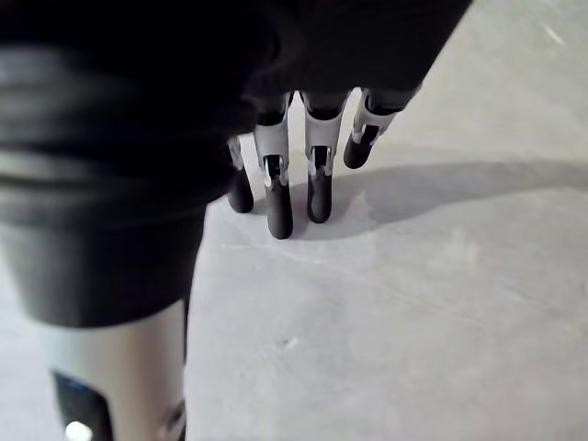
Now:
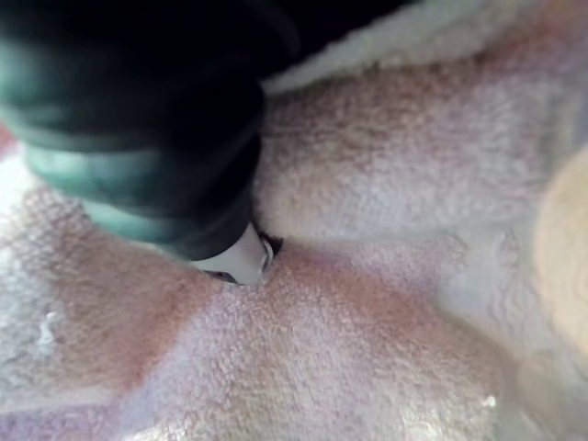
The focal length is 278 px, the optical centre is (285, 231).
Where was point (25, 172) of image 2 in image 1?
out of view
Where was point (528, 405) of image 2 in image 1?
out of view
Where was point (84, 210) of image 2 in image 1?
out of view
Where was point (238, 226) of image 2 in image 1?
moved
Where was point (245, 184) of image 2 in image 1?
moved
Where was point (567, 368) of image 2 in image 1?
out of view
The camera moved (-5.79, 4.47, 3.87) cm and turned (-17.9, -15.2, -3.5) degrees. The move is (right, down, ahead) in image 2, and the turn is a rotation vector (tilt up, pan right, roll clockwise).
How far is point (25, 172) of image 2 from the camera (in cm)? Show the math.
In image 1: out of view, so can't triangulate
Depth ≈ 8.3 cm
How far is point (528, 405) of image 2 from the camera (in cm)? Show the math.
In image 1: out of view, so can't triangulate
Depth ≈ 13.2 cm
